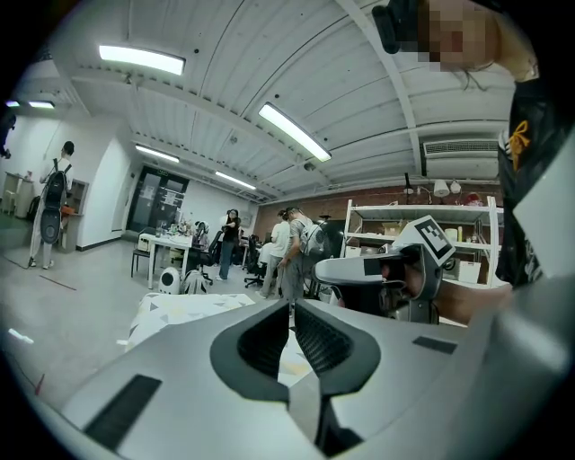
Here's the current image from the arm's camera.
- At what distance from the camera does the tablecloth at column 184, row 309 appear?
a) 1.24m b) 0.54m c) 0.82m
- b) 0.54m
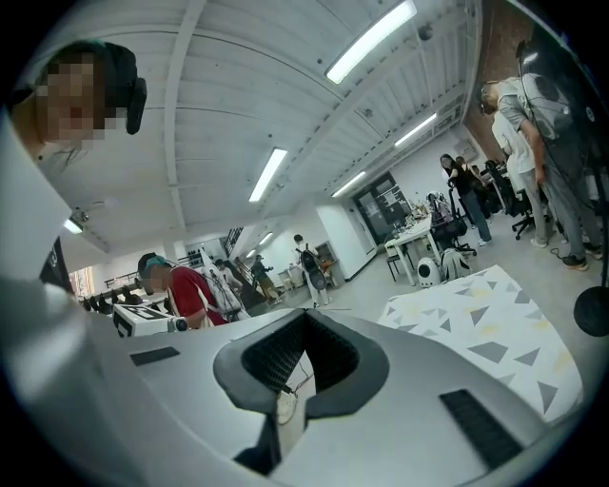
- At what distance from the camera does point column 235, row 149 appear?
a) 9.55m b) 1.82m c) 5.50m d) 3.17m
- b) 1.82m
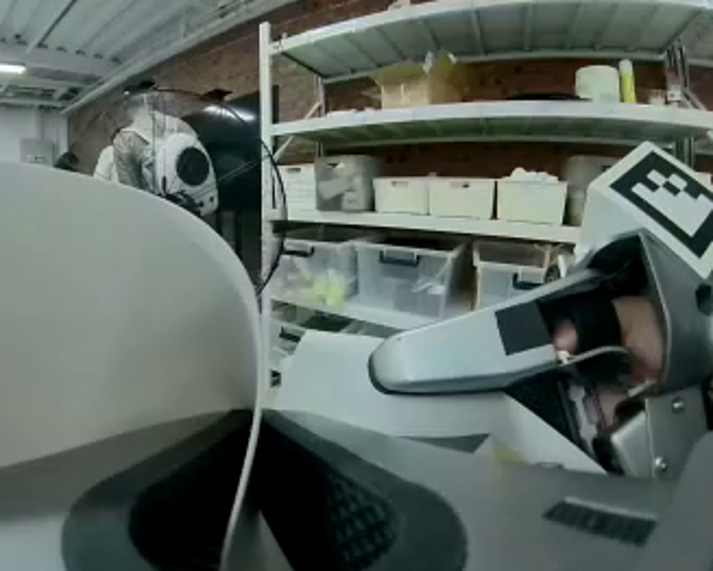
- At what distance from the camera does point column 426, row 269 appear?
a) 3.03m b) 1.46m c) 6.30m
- b) 1.46m
